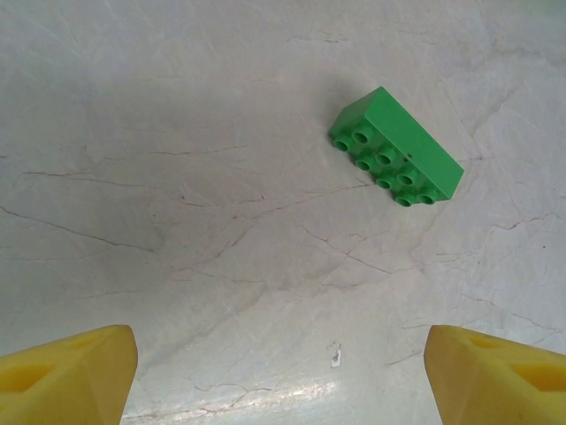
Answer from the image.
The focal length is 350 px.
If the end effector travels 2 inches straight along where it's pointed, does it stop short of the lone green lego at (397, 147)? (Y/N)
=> Y
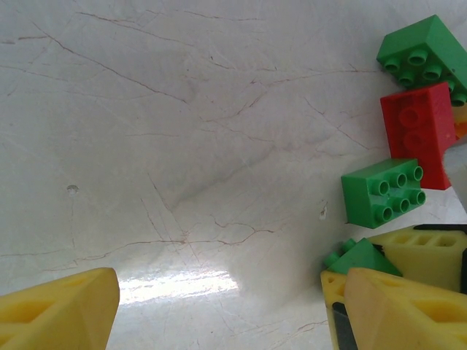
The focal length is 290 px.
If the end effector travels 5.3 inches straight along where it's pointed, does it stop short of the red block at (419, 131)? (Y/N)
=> N
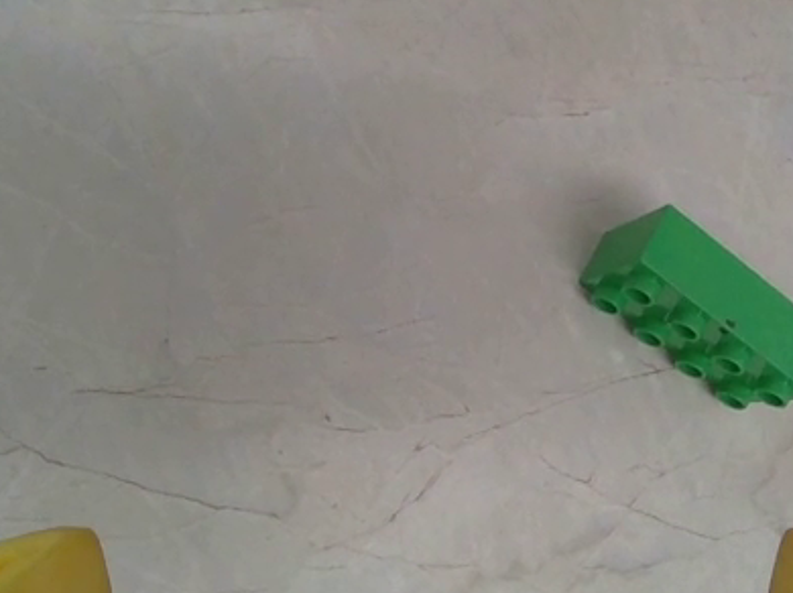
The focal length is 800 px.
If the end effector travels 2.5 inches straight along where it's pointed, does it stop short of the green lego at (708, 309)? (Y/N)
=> Y
